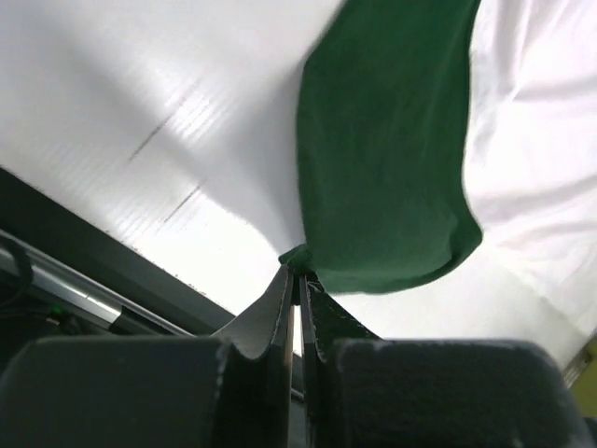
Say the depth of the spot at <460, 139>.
30.2 centimeters
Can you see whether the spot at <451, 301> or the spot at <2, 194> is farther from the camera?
The spot at <451, 301>
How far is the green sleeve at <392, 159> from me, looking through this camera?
28.0 centimeters
